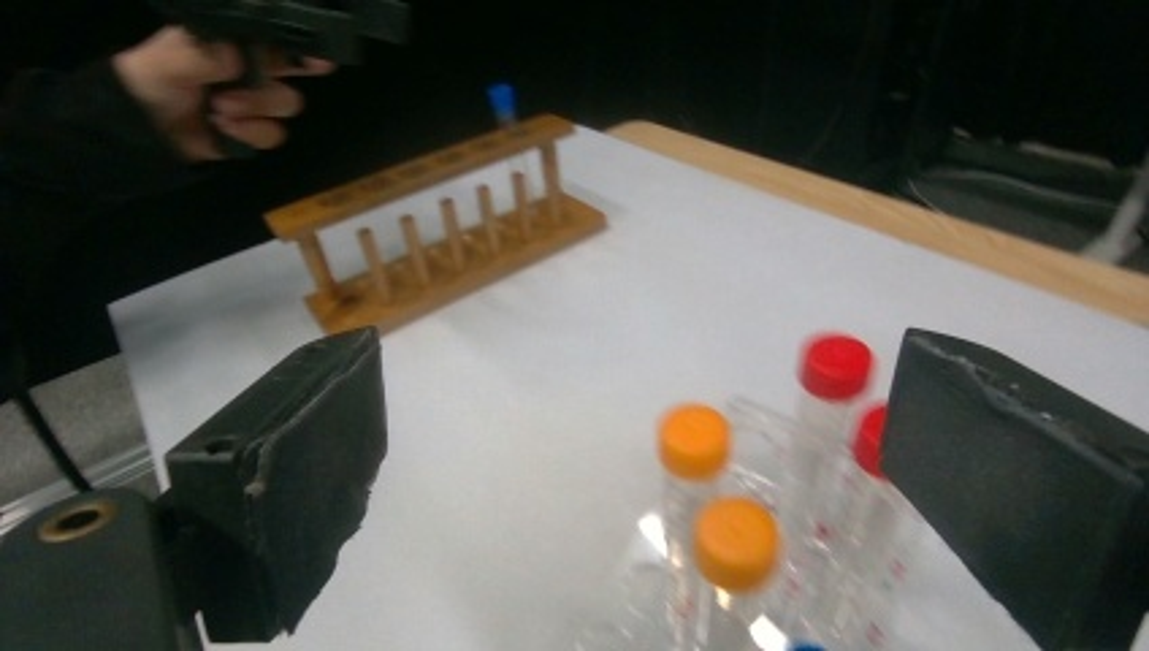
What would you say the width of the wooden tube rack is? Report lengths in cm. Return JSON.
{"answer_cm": 10.5}
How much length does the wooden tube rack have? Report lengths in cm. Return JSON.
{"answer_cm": 19.8}
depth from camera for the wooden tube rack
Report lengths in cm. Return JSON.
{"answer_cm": 43.5}
